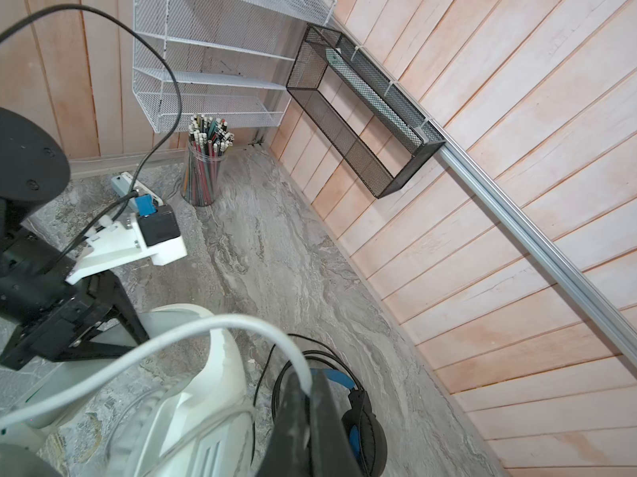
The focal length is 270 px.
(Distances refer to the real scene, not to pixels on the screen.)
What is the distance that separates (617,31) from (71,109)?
0.93m

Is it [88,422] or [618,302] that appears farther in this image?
[618,302]

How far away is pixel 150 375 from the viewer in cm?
42.1

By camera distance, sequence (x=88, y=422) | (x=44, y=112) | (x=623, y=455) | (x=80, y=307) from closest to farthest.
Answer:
(x=80, y=307)
(x=88, y=422)
(x=44, y=112)
(x=623, y=455)

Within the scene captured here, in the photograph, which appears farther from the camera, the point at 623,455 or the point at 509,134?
the point at 623,455

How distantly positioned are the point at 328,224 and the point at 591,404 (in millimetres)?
667

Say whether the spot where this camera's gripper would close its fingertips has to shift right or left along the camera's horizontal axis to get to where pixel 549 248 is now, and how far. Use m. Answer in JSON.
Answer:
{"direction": "right", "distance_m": 0.400}

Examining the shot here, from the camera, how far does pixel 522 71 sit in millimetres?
472

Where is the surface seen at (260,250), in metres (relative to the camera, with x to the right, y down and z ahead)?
(-0.145, 0.028, 0.647)

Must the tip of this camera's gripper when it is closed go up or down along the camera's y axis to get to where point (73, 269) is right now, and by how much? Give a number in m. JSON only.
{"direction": "up", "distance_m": 0.025}

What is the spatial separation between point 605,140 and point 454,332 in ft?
1.48

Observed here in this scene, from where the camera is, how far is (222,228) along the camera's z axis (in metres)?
0.63

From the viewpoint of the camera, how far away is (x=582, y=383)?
1.800 feet

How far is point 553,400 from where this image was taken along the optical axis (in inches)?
23.17

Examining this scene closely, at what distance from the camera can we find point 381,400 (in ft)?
1.97

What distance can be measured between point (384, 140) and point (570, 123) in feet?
1.07

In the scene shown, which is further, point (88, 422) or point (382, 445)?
point (382, 445)

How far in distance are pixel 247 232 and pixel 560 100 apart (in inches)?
25.19

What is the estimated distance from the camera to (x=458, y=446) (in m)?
0.64

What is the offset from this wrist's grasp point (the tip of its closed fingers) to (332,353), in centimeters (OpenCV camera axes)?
(3.5, 19.1, 50.3)

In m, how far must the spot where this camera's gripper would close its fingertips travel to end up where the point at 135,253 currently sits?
0.21

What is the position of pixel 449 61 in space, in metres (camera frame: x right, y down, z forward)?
(0.254, -0.324, 0.530)

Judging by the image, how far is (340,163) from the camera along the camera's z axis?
2.468ft

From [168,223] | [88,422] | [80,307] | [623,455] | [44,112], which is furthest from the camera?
[623,455]

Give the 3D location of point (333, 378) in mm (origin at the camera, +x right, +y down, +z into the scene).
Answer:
(28, 260, 537)

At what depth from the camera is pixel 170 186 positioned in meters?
0.62

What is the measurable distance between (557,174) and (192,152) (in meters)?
0.67
